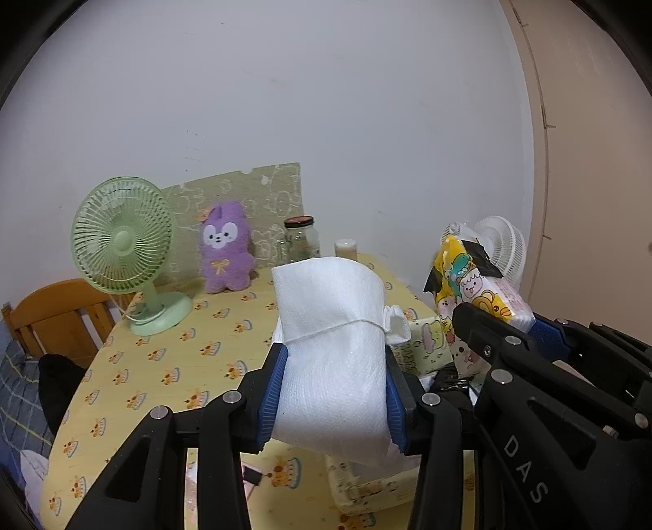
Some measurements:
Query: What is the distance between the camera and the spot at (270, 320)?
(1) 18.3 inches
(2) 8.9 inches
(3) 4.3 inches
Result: 1
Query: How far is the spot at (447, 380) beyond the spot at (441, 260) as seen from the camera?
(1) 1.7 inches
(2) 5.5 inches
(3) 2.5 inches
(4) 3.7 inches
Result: 4
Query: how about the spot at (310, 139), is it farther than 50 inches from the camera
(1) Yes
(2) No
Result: 2
